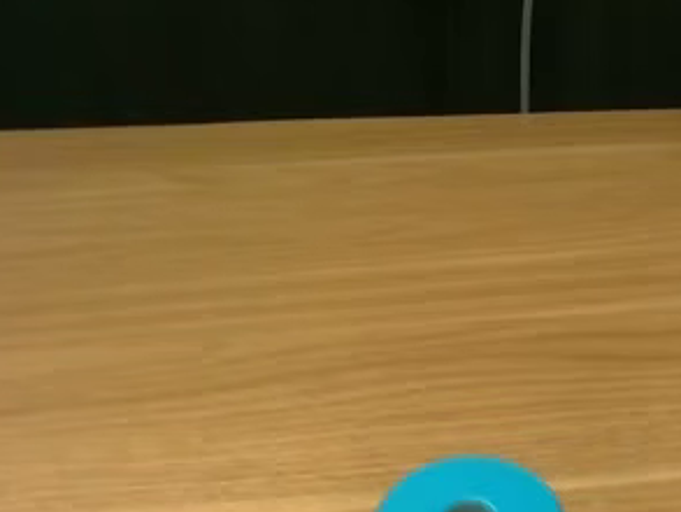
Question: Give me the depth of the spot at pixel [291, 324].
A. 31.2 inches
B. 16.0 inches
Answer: B.

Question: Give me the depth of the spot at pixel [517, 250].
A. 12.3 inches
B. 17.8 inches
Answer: B.

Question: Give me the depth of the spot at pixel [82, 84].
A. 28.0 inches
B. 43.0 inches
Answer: A.

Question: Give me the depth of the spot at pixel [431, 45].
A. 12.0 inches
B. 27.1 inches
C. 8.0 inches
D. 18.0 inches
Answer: B.

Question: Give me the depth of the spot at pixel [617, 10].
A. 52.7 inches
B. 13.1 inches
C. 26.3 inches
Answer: C.

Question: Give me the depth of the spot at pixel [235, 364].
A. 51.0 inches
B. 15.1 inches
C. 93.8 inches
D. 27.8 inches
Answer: B.

